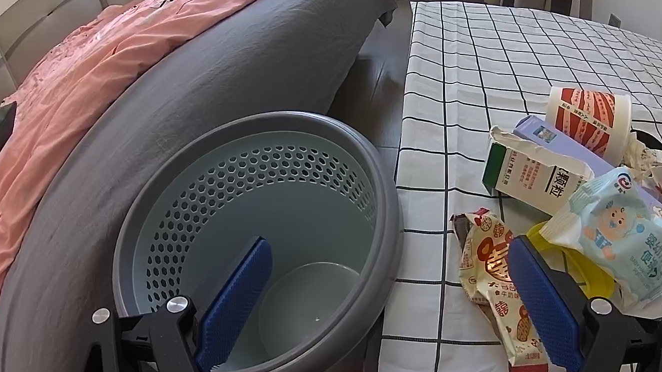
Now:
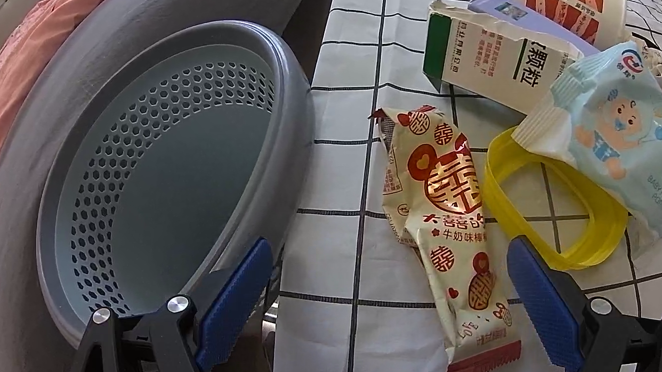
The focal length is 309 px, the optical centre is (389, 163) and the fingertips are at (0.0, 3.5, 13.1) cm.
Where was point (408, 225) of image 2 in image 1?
[478, 289]
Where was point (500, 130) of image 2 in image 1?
[533, 224]
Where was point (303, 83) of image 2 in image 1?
[393, 184]
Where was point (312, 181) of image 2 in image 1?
[404, 260]
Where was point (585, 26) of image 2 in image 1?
[599, 138]
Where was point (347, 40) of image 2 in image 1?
[420, 147]
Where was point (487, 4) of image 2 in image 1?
[527, 128]
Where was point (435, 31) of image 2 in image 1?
[494, 156]
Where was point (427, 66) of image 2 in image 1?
[485, 178]
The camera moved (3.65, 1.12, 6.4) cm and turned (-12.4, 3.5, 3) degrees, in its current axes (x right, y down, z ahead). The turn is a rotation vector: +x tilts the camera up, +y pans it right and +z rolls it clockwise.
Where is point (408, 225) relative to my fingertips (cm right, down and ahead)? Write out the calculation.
Match in image 1: (478, 289)
Lens distortion: too large to triangulate
Depth by eye ≈ 12.0 cm
Right of the camera = (x − centre x) × depth ÷ focal length = (408 − 389) × 12.0 ÷ 309 = 0.7 cm
Down from the camera = (y − centre y) × depth ÷ focal length = (225 − 163) × 12.0 ÷ 309 = 2.4 cm
From the fingertips = (right, down, depth) − fingertips = (0.7, 2.4, 12.0) − (0.0, 3.5, 13.1) = (0.7, -1.1, -1.1) cm
Would closing now pinch that exact spot? maybe
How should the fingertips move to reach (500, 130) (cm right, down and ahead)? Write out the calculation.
Match in image 1: (533, 224)
Lens distortion: too large to triangulate
Depth by eye ≈ 16.1 cm
Right of the camera ≈ 6.1 cm
Down from the camera ≈ -1.8 cm
From the fingertips = (right, down, depth) − fingertips = (6.1, -1.8, 16.1) − (0.0, 3.5, 13.1) = (6.1, -5.3, 3.0) cm
Would closing now pinch that exact spot? no
